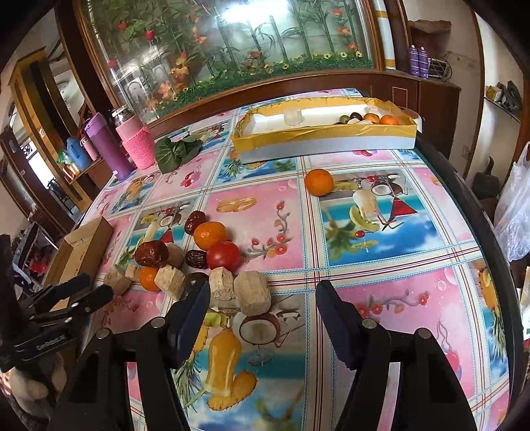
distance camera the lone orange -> Around 20.8 centimetres.
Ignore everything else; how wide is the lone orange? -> I'd estimate 3.3 centimetres.
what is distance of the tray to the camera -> Somewhere near 25.6 centimetres.
